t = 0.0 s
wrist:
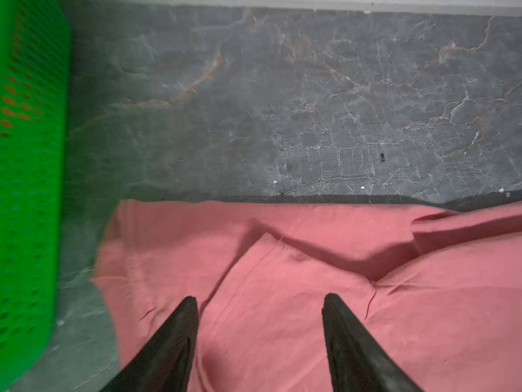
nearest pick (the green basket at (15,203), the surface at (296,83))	The green basket at (15,203).
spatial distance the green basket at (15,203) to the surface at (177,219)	0.10 m.
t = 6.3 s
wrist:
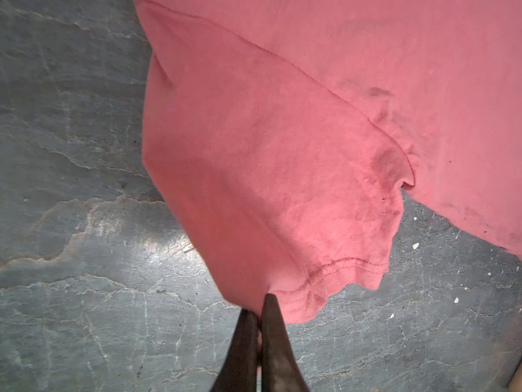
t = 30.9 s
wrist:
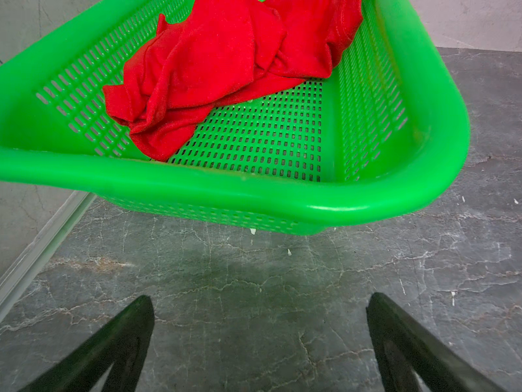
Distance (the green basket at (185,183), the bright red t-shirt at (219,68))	0.17 m.
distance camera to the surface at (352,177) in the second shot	0.16 m.
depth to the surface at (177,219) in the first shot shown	0.19 m.
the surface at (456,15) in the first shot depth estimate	0.27 m.
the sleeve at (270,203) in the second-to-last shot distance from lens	0.15 m.
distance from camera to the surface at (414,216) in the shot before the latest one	0.20 m.
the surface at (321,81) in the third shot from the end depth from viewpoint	0.24 m.
